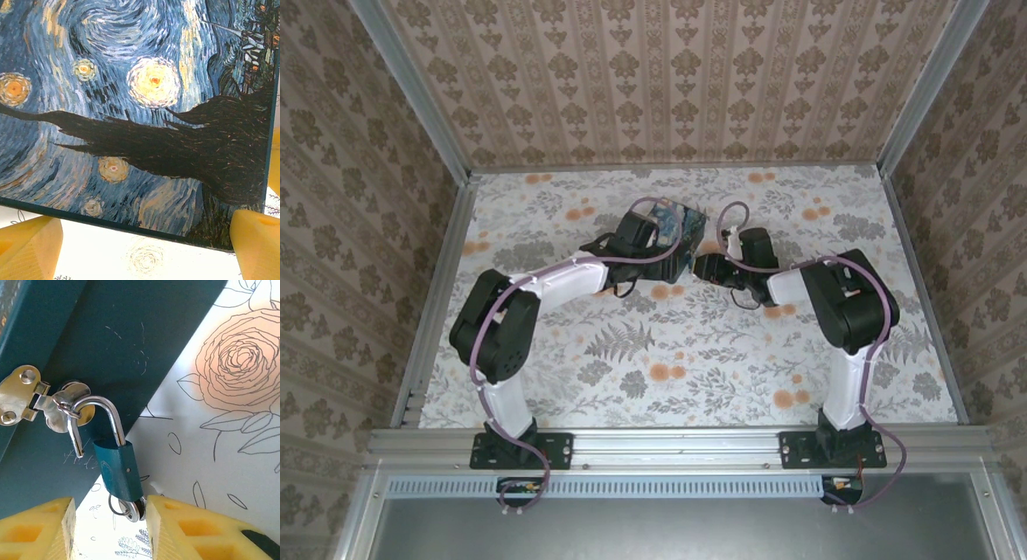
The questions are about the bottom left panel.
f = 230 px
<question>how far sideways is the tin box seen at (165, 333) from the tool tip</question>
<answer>Centering the tool tip on the tin box seen at (165, 333) calls for a sideways translation of 2.3 cm right.</answer>
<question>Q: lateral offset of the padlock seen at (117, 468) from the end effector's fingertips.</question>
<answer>Taken left-right from the claw, the padlock seen at (117, 468) is located 0.3 cm right.</answer>
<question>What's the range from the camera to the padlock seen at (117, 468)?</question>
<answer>Along the camera's viewing axis, the padlock seen at (117, 468) is 9.5 cm out.</answer>
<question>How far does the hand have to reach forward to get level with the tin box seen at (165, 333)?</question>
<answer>The tin box seen at (165, 333) lies ahead of the gripper tips, along the gripper axis, by 3.4 cm.</answer>
